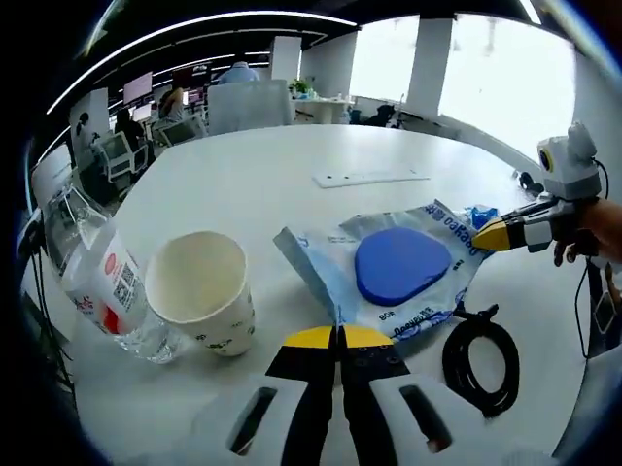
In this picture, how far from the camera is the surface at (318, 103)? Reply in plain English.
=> From where the picture was taken, the surface at (318, 103) is about 3.502 metres away.
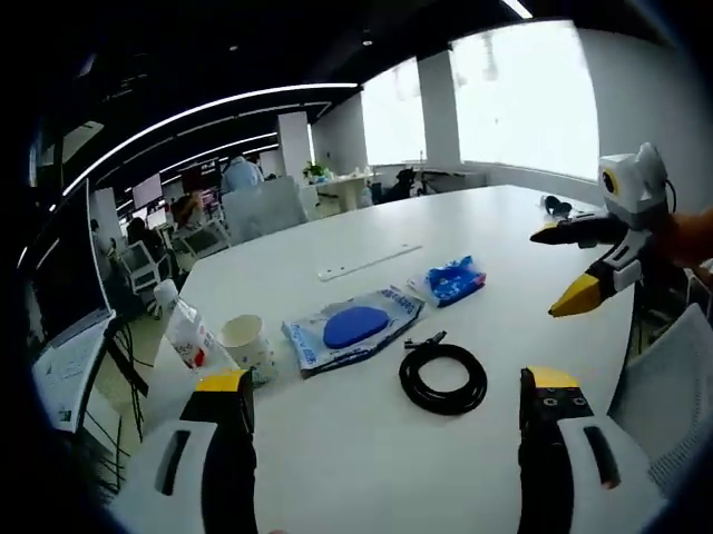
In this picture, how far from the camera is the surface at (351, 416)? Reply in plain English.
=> From where the picture was taken, the surface at (351, 416) is about 0.235 metres away.
